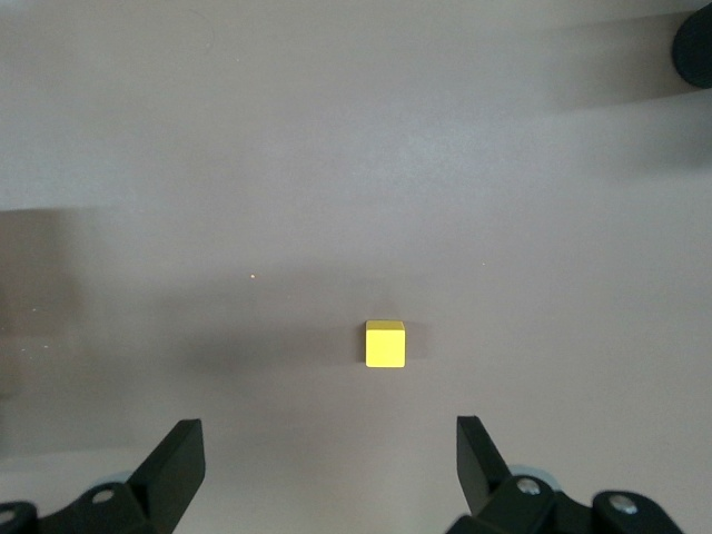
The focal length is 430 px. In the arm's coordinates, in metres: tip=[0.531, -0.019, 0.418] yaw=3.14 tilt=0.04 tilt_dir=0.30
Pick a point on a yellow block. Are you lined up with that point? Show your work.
Yellow block: pixel (384, 334)
Going straight down, the gripper lands at: (359, 273)
Offset right in the picture ≈ 0.031 m
Offset up in the picture ≈ -0.069 m
Picture right, in the arm's axes = (cos(yaw), sin(yaw)) = (cos(3.14), sin(3.14)) = (-1.000, 0.002)
Picture up, in the arm's axes = (-sin(yaw), cos(yaw)) = (-0.002, -1.000)
Move = offset right × picture right + offset up × picture up = 0.031 × (-1.000, 0.002) + (-0.069) × (-0.002, -1.000) = (-0.031, 0.069) m
Goal = tip + move = (0.531, -0.019) + (-0.031, 0.069) = (0.500, 0.050) m
Distance to move = √((-0.031)² + 0.069²) = 0.076 m
Lined up (within 0.02 m)? 0.076 ≥ 0.02, so no
